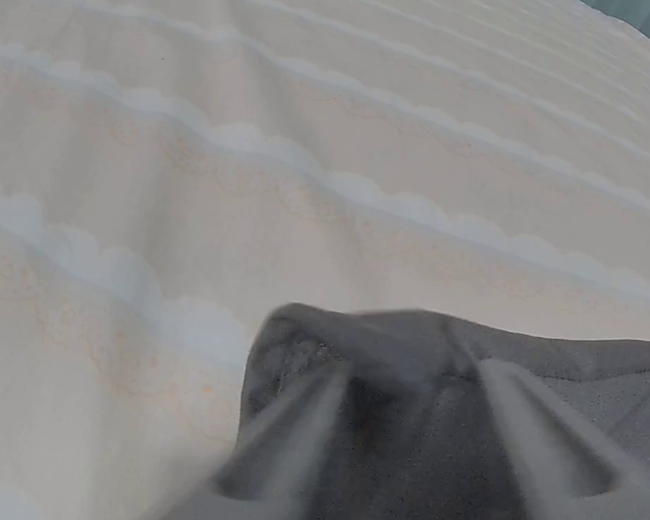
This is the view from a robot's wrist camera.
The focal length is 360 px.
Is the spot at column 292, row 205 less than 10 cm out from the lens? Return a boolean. false
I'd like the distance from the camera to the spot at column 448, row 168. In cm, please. The spot at column 448, row 168 sits about 16.5 cm away.
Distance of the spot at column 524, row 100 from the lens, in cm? 22.1 cm or so.
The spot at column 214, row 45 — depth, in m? Estimated at 0.192 m.
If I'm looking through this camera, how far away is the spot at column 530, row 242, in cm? Roughly 14.6 cm from the viewpoint.
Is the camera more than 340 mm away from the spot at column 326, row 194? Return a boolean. false
